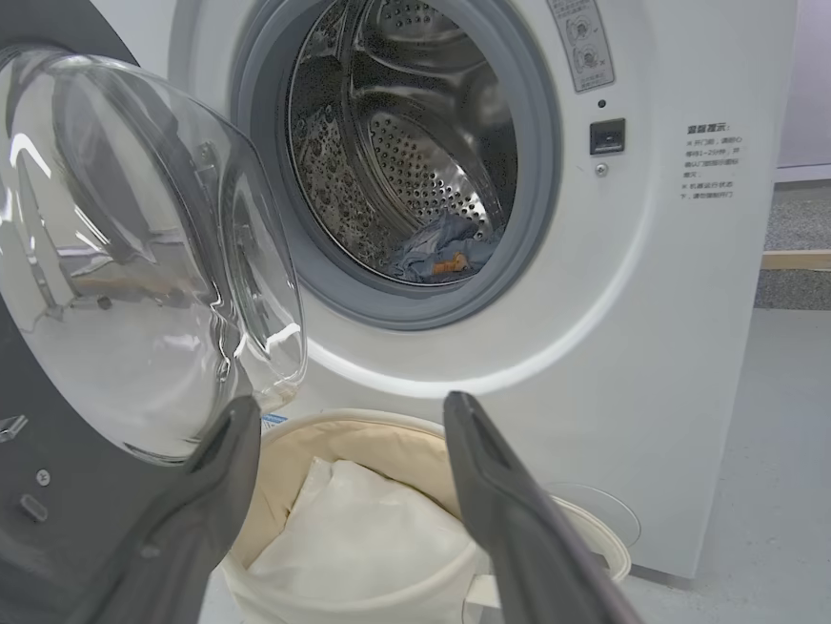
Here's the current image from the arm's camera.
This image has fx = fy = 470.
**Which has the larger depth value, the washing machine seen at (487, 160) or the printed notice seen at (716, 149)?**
The washing machine is farther.

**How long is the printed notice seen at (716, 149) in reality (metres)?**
close to 0.05 m

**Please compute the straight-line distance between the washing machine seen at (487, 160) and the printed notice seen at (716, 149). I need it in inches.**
It comes to 19 in.

